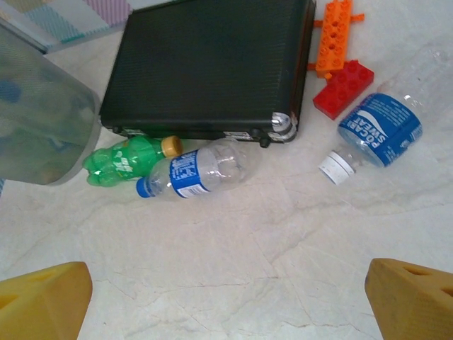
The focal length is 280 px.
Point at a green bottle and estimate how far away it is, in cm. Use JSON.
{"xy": [128, 159], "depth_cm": 38.2}
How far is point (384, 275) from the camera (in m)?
0.083
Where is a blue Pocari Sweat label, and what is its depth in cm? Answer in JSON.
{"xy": [375, 130], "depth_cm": 24.8}
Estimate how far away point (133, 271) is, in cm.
40.0
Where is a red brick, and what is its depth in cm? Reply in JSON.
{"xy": [343, 88], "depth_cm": 31.6}
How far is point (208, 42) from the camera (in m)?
0.363
